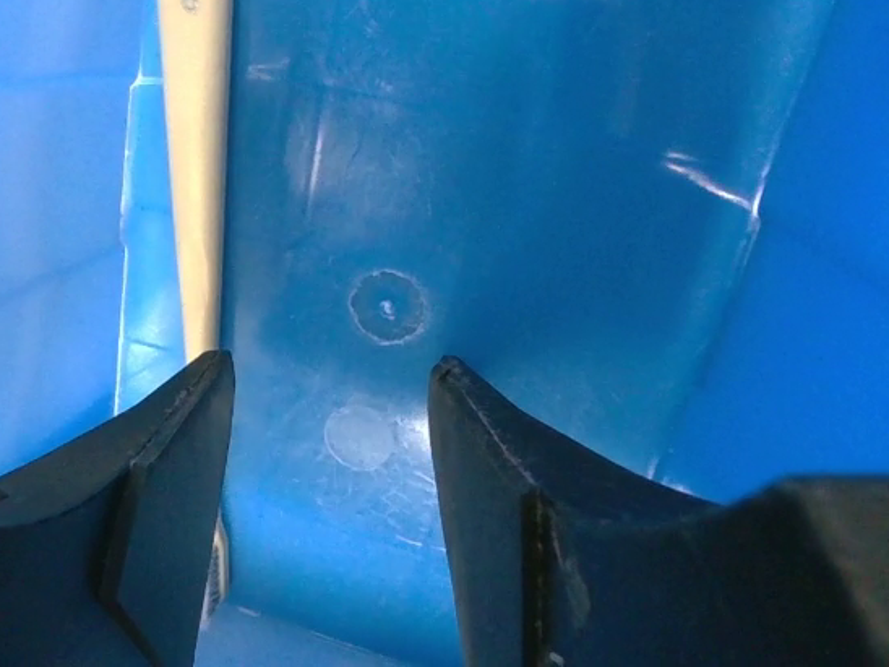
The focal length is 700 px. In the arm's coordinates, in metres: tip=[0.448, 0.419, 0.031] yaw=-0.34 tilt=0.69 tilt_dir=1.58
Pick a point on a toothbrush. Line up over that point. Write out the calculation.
Toothbrush: pixel (198, 192)
Going straight down, the gripper lands at: (336, 358)
Error right in the picture ≈ -0.028 m
Error up in the picture ≈ 0.037 m
Picture right, in the arm's axes = (cos(yaw), sin(yaw)) = (cos(-0.34), sin(-0.34)) = (0.943, -0.333)
Picture up, in the arm's axes = (-sin(yaw), cos(yaw)) = (0.333, 0.943)
Move = error right × picture right + error up × picture up = -0.028 × (0.943, -0.333) + 0.037 × (0.333, 0.943) = (-0.014, 0.044) m
New position = tip + move = (0.448, 0.419) + (-0.014, 0.044) = (0.434, 0.463) m
Length of the move = √((-0.014)² + 0.044²) = 0.046 m
Lined up already (within 0.02 m)? 0.046 ≥ 0.02, so no
